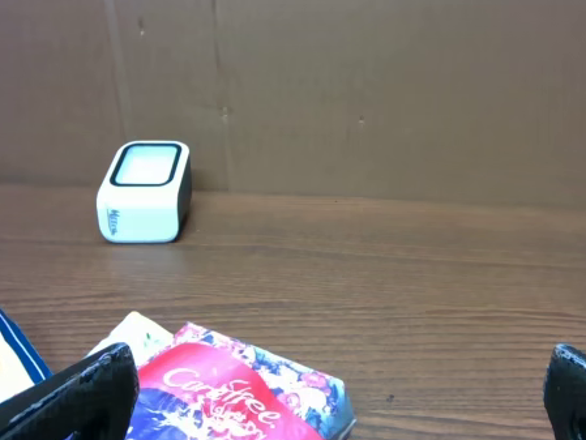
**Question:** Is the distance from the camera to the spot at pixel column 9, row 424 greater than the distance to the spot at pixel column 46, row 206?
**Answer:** nope

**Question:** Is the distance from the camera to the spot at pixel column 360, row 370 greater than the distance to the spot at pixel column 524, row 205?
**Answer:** nope

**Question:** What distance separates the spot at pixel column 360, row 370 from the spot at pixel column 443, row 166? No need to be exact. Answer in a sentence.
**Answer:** As the crow flies, the spot at pixel column 360, row 370 to the spot at pixel column 443, row 166 is 36 centimetres.

